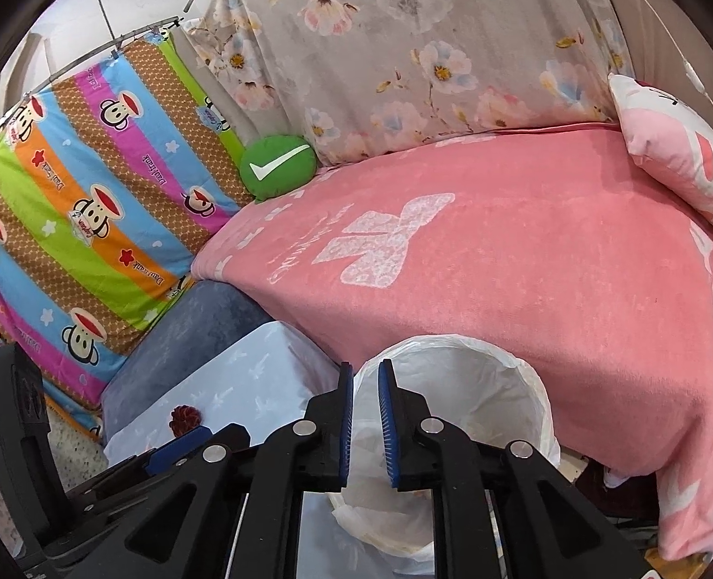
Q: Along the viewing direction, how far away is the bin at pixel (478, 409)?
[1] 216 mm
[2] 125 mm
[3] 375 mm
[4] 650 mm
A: [3]
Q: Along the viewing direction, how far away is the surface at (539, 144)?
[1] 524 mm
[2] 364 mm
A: [1]
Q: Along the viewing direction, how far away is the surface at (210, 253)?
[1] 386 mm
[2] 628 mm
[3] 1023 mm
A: [3]
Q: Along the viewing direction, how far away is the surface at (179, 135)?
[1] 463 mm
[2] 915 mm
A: [2]
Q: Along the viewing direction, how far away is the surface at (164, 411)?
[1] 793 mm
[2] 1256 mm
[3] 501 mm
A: [3]
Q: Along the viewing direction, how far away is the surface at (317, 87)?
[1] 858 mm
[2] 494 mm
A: [1]
